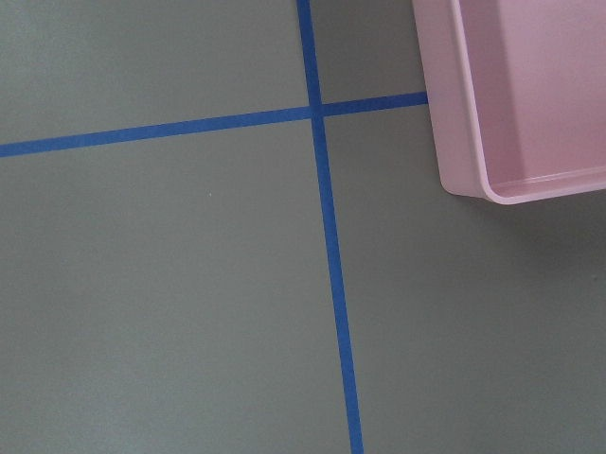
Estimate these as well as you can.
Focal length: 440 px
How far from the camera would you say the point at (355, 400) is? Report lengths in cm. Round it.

The point at (355, 400) sits 35 centimetres from the camera.

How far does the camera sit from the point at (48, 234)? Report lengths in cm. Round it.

Looking through the camera, the point at (48, 234) is about 35 centimetres away.

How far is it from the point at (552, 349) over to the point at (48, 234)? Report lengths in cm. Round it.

The distance separating the point at (552, 349) and the point at (48, 234) is roughly 41 centimetres.

